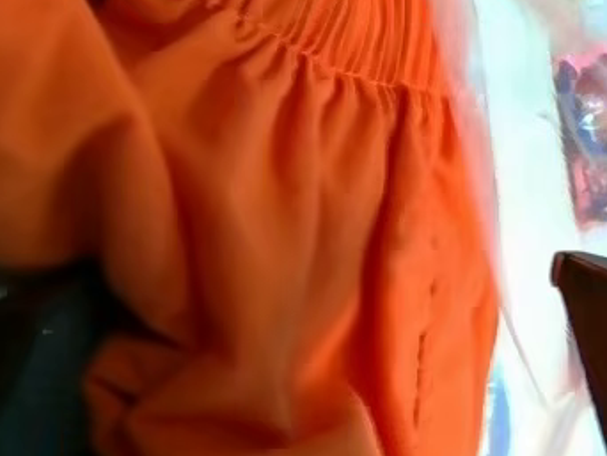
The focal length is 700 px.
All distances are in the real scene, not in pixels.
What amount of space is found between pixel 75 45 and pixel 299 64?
0.04 m

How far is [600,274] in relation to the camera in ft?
0.30

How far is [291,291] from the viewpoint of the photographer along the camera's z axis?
0.311ft

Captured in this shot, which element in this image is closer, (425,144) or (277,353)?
(277,353)

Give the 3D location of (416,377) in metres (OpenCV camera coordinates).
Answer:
(0.020, 0.027, 0.128)

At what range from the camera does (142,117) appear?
0.273 feet

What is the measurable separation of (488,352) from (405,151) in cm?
6.3

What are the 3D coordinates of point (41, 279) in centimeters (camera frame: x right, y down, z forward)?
(-3.2, 0.6, 8.5)

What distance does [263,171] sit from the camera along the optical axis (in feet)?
0.32

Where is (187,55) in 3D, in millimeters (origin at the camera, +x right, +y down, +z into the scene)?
(-16, -23, 93)

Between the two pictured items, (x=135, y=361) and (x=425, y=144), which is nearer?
(x=135, y=361)

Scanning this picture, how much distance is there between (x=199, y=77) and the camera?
0.309 feet

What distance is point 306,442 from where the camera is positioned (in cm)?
8.9

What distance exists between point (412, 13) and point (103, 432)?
4.11 inches

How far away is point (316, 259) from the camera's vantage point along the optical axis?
0.10 metres

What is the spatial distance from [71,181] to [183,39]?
0.03m

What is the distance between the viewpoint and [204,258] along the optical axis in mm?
87

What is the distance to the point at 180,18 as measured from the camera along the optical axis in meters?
0.10

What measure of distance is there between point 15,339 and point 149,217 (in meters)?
0.02

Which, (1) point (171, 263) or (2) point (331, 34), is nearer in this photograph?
(1) point (171, 263)

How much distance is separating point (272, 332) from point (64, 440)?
28 mm
